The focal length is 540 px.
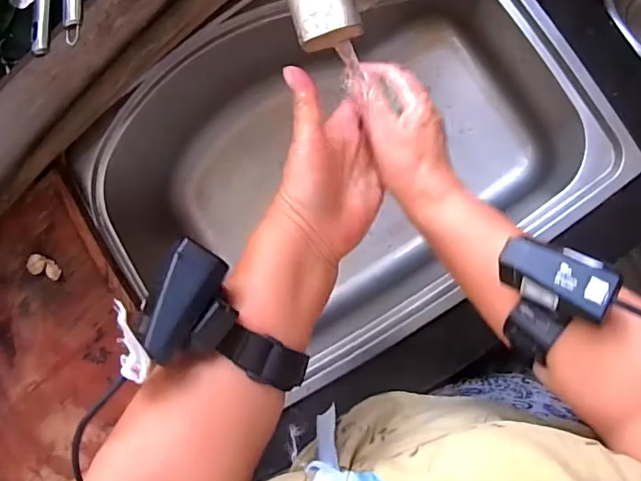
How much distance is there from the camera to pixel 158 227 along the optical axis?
77.8 centimetres

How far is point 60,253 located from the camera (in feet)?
1.916

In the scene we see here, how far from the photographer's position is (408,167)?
1.227ft

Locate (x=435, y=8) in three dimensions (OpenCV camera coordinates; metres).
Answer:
(0.148, -0.305, 0.658)

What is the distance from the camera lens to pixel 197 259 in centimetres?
29.6

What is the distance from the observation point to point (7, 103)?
479mm

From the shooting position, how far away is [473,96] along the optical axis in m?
0.694

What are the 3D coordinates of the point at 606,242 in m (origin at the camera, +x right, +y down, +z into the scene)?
(0.303, 0.009, 0.522)

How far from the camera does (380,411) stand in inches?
16.89

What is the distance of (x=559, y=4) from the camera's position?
498 mm

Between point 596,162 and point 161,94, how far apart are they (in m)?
0.555

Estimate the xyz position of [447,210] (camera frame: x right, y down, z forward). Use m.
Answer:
(0.086, -0.019, 0.360)

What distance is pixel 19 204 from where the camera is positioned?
59.0cm
